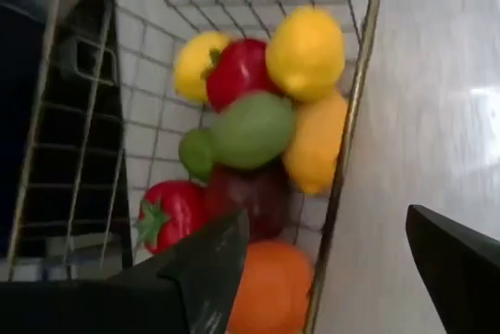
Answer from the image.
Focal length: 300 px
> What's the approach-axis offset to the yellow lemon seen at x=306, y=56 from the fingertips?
0.099 m
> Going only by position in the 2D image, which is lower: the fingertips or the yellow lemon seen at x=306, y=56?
the fingertips
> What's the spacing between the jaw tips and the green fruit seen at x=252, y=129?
0.092 m
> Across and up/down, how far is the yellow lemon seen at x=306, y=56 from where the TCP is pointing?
0.004 m left; 0.056 m up
